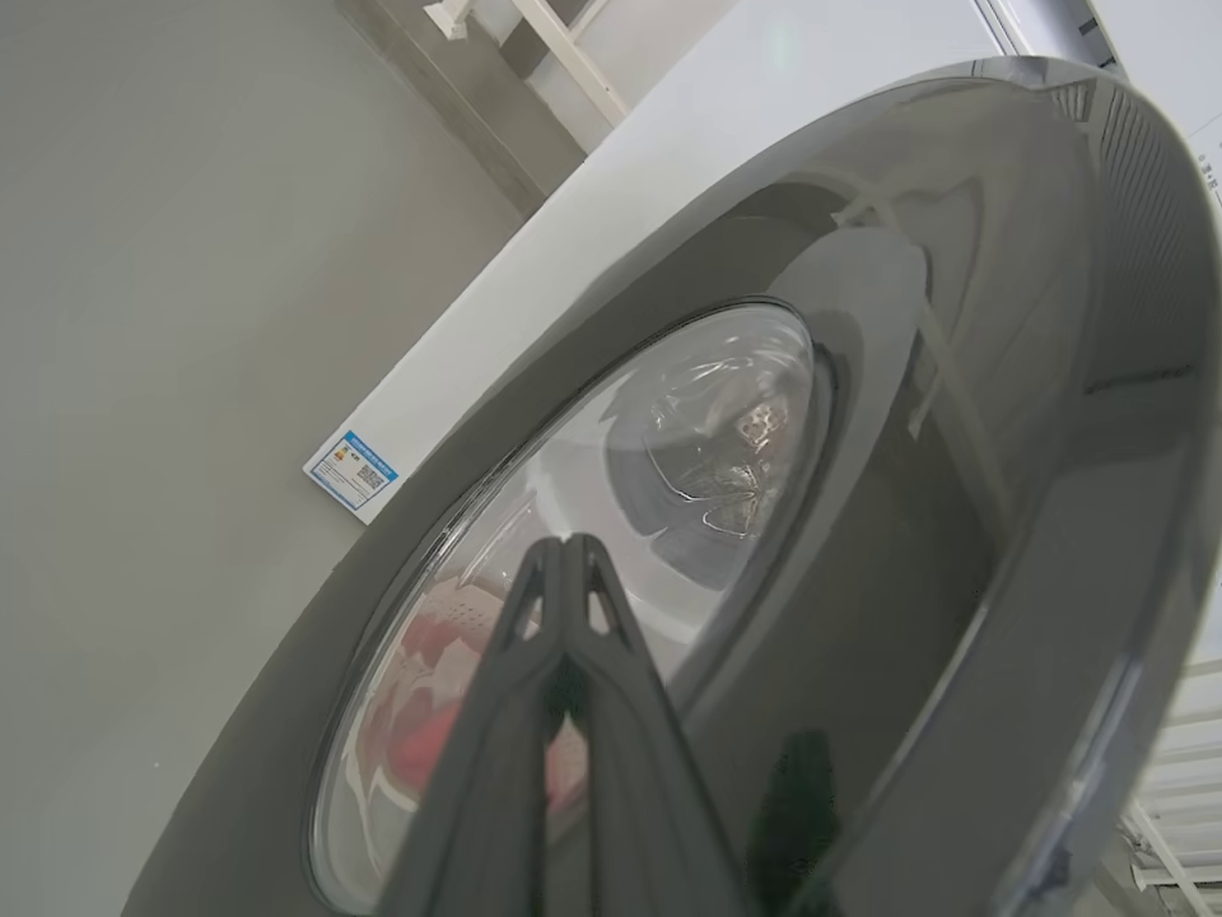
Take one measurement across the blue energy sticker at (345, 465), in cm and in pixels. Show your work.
Physical span ≈ 6.8 cm
Endpoints: (329, 449), (374, 494)
Apparent span = √((374 − 329)² + (494 − 449)²) = 64 px
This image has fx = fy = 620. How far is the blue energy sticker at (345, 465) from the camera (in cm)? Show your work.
Distance = focal length × physical span ÷ apparent span = 620 × 6.8 ÷ 64 = 65.9 cm
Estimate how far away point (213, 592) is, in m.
0.56
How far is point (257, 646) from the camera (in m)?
0.57
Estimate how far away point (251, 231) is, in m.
0.71
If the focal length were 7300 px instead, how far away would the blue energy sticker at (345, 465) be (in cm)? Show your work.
Distance = focal length × physical span ÷ apparent span = 7300 × 6.8 ÷ 64 = 775.6 cm
